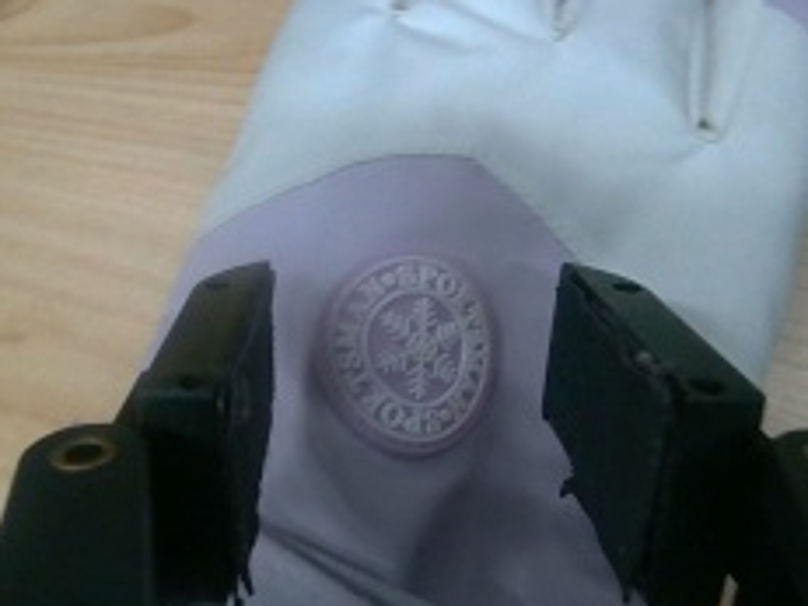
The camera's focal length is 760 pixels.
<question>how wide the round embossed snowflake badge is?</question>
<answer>2.2 centimeters</answer>
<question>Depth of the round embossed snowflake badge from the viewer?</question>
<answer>9.9 centimeters</answer>
